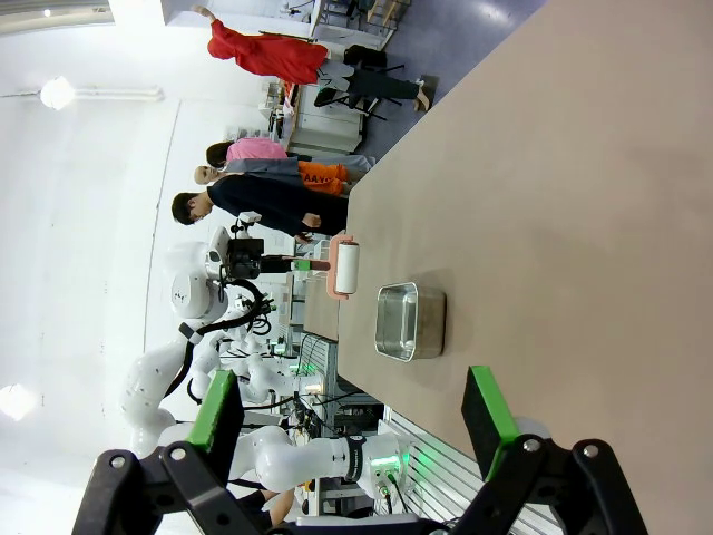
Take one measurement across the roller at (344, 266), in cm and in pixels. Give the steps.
Actual span ≈ 5.9 cm
Edges: (330, 265), (358, 268)
Apparent span = √((358 - 330)² + (268 - 265)²) = 28 px
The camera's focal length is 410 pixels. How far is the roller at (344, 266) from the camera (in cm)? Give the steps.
Distance from the camera = focal length · actual span / apparent span = 410 · 5.9 / 28 = 86.4 cm
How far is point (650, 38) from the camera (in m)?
0.263
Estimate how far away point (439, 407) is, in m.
0.616
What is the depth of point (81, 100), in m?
4.410
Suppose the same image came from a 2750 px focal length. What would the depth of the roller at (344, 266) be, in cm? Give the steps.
Distance from the camera = focal length · actual span / apparent span = 2750 · 5.9 / 28 = 579.5 cm
